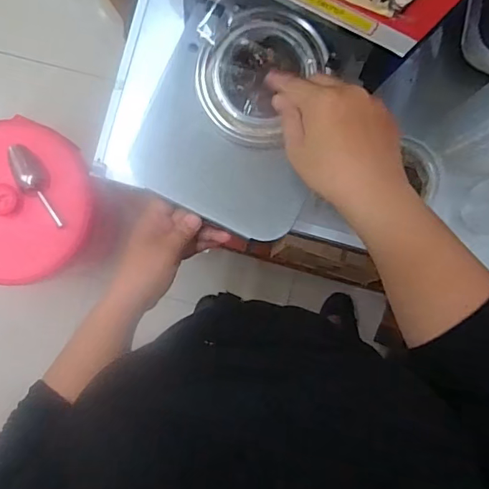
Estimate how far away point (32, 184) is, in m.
0.936
